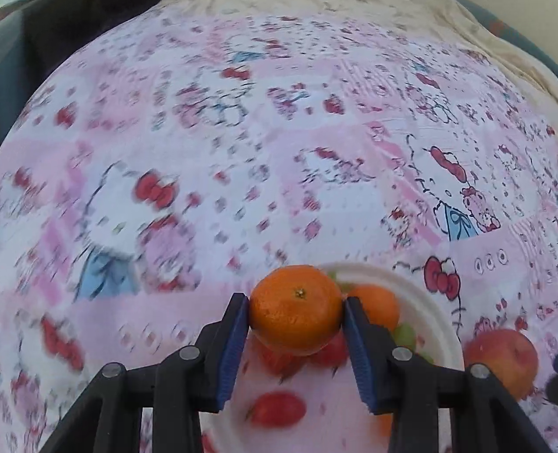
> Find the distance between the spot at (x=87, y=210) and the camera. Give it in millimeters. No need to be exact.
Approx. 194 millimetres.
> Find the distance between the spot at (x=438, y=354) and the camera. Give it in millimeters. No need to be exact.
Approx. 176 millimetres.
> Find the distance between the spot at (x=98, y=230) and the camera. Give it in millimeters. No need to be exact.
Approx. 186 millimetres.
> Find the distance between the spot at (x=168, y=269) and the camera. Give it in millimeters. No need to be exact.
Approx. 179 millimetres.
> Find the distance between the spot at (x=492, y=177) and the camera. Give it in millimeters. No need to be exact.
Approx. 279 millimetres.
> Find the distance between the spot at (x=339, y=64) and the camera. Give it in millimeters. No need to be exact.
Approx. 357 millimetres.
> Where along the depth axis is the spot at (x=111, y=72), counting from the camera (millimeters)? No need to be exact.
Approx. 265 millimetres.
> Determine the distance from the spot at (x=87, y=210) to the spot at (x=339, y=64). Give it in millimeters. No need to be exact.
Approx. 387 millimetres.
